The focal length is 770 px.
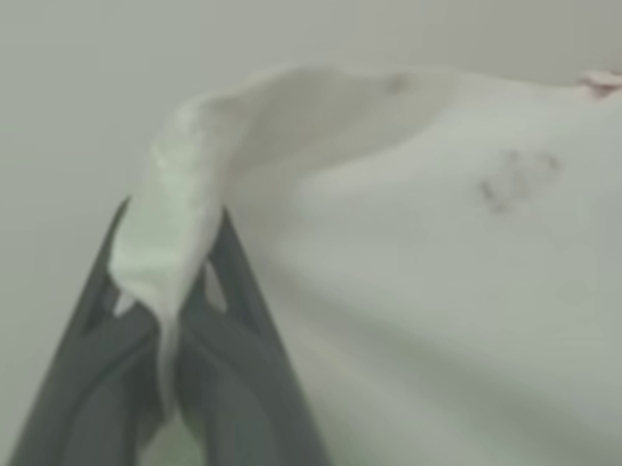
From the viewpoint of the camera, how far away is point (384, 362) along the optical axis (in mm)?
138

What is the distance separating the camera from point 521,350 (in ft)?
0.477

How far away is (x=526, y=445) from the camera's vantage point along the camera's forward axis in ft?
0.481

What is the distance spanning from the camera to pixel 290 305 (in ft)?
0.436

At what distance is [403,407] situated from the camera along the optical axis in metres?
0.139

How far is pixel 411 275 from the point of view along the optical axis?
14.2 centimetres
